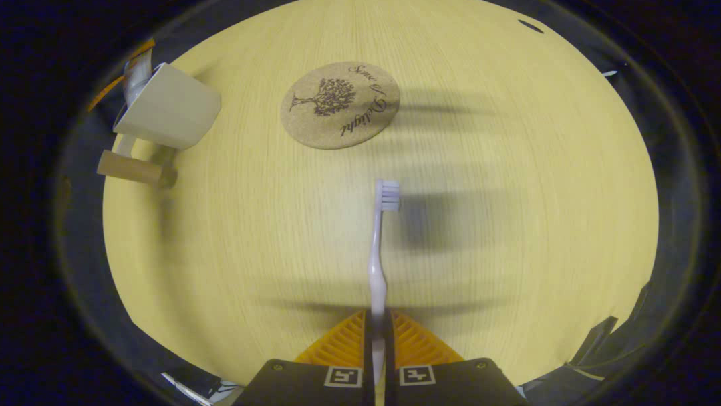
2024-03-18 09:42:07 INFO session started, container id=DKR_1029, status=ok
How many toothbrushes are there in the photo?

There is one toothbrush.

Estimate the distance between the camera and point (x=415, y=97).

Its depth is about 14.1 cm.

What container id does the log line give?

DKR_1029

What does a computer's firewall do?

It monitors network traffic and blocks connections that aren't allowed.

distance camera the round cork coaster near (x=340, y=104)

I'd say 14.3 cm.

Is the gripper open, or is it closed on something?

The gripper is closed on the handle of a toothbrush.

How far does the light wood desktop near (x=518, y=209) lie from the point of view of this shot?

About 12.5 cm from the camera.

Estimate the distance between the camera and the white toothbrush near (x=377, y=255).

Looks like 13.1 cm.

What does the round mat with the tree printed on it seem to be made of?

It seems to be made of cork.

